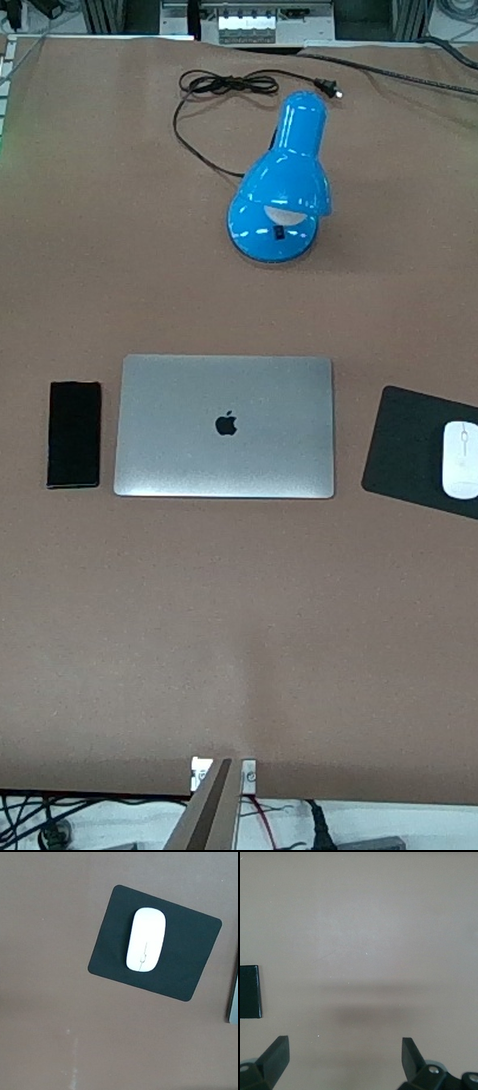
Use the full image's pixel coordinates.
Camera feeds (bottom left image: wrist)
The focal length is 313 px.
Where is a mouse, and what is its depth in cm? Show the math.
Location: (146, 939)
Endpoints: (140, 971), (152, 907)
Apparent size = √((152 - 140)² + (971 - 907)²) = 65 px
Physical size ≈ 11.1 cm
Distance = focal length · physical size / apparent size = 313 · 11.1 / 65 = 53.5 cm
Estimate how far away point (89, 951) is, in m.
0.561
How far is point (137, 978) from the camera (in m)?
0.578
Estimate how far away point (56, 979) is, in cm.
57.2
